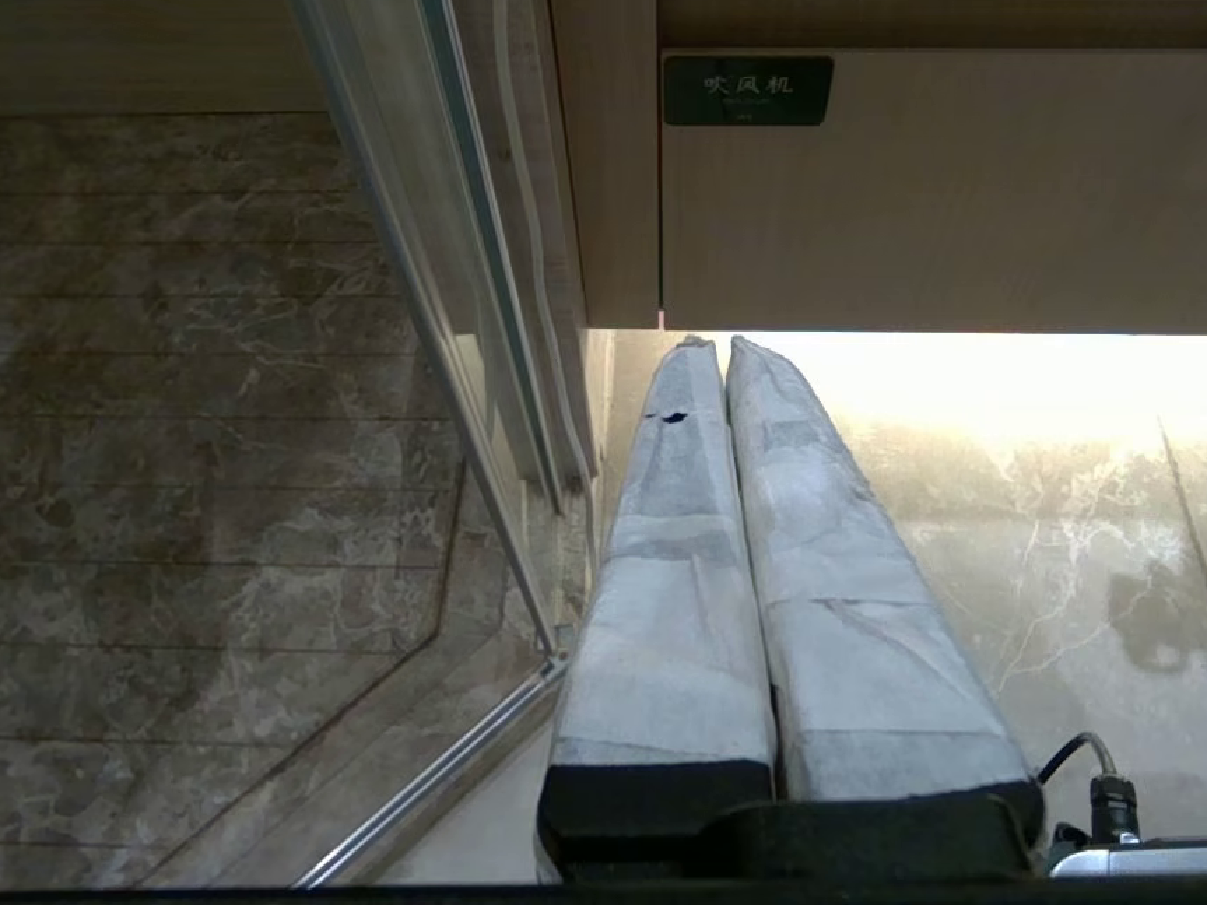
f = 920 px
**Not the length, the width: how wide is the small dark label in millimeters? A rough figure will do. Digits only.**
40

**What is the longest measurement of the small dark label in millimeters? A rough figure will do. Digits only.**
93

